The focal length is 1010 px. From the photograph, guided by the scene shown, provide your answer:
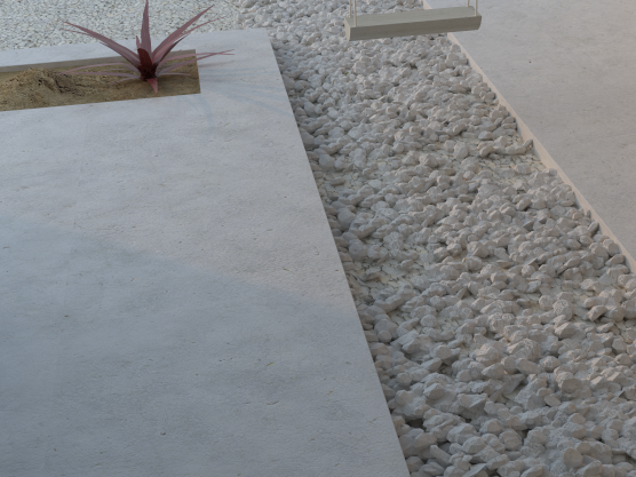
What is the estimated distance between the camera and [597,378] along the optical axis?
2458 mm

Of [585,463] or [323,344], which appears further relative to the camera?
[323,344]

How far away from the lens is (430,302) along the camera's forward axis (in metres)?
2.82

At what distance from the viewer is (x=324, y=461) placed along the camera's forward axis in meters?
2.11

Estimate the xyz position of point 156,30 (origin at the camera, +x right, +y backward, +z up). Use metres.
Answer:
(-0.81, -5.21, 1.03)

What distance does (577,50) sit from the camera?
4.51 meters

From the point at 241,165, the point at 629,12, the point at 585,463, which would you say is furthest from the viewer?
the point at 629,12

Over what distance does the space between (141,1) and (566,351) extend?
150 inches

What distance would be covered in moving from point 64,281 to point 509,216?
4.55 feet

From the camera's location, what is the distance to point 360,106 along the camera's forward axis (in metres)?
4.10

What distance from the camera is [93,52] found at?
4.59m

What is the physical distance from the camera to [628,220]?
3.16 metres

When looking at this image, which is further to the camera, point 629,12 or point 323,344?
point 629,12

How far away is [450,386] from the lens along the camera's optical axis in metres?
2.44

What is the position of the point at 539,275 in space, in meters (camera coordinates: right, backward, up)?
(0.63, -2.94, -0.11)

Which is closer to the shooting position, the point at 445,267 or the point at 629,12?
the point at 445,267

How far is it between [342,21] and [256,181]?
1.96 meters

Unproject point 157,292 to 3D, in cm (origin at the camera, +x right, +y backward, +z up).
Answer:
(-44, -275, -15)

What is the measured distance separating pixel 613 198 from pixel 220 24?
2.59 meters

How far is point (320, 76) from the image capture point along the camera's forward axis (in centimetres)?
443

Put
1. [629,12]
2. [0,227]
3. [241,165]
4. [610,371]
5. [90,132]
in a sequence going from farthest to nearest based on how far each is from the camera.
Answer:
1. [629,12]
2. [90,132]
3. [241,165]
4. [0,227]
5. [610,371]

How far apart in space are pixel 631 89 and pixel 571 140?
56cm

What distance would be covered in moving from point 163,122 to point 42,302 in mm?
1266
